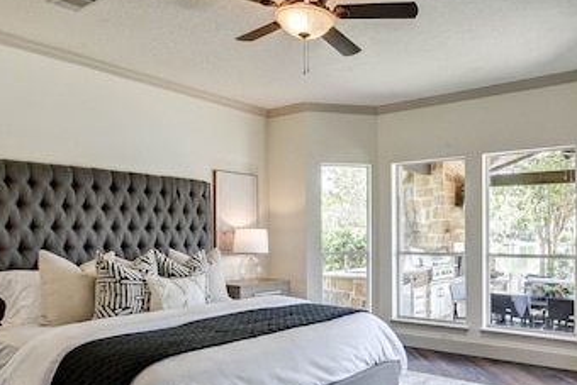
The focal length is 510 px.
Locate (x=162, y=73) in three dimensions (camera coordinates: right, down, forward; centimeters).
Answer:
(-110, -106, 497)

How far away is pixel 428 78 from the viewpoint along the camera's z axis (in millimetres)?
4766

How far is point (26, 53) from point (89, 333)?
237 centimetres

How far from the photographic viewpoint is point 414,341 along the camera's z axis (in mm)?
5366

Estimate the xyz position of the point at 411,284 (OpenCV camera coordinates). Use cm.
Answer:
(142, 105, 559)

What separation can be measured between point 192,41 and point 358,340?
101 inches

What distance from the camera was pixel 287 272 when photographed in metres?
5.77

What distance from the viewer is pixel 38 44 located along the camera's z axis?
4.35 meters

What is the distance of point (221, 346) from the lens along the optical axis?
2785mm

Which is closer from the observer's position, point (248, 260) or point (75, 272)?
point (75, 272)

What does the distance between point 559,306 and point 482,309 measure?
0.76m

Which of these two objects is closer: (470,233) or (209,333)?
(209,333)

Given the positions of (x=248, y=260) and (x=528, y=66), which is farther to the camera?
(x=248, y=260)

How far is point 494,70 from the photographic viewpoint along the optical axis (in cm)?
444

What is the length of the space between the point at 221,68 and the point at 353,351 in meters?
2.76

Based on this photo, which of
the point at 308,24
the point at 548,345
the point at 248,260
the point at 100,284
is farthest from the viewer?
the point at 248,260

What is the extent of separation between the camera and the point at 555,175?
14.9 ft

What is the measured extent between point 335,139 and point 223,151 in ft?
4.04

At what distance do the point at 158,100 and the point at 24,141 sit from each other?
1.26 meters

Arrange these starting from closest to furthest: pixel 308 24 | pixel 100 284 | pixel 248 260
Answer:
1. pixel 308 24
2. pixel 100 284
3. pixel 248 260

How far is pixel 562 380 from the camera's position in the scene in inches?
155

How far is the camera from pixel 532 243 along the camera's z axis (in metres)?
4.66

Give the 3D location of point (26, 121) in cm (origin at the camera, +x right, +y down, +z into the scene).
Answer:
(-194, -52, 432)
